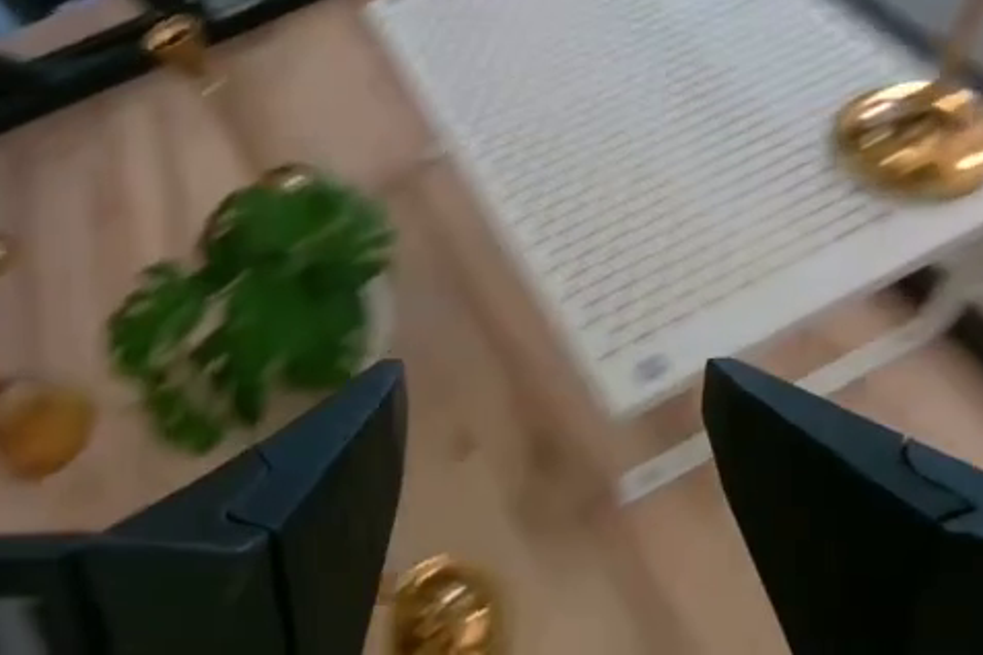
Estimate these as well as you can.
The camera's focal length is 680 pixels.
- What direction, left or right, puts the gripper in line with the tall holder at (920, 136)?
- right
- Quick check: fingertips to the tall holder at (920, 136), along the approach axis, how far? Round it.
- 19 centimeters
